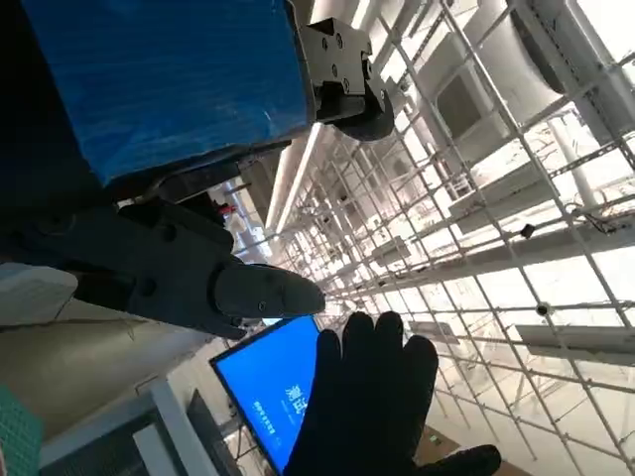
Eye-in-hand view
Distance of the surface at [567, 66] from the lens, in metres?
2.11 metres
What's the camera's distance to the surface at [567, 426], in metres?
3.33 metres
In this image, is the surface at [378, 64] over 6 metres away from the camera? Answer yes or no.
no
Compute the norm of the vector from the surface at [378, 64] to the surface at [560, 144]. (in metres)
1.77 metres
Is the surface at [608, 164] nearer than 0.89 metres to the camera or not? Answer yes or no.
no
